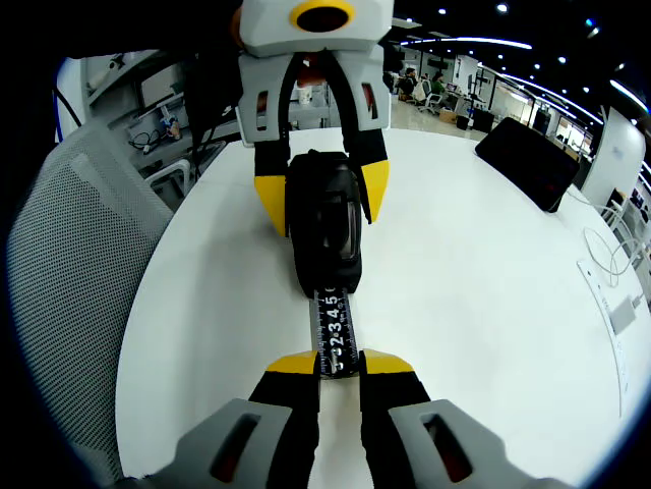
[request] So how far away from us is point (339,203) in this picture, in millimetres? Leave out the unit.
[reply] 115
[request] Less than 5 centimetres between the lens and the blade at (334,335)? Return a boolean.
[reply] False
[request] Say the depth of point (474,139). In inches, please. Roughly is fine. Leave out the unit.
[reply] 110
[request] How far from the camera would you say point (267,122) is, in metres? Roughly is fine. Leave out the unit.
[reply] 0.11
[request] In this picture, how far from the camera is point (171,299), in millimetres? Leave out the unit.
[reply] 150
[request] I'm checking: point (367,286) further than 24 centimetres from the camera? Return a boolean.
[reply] False
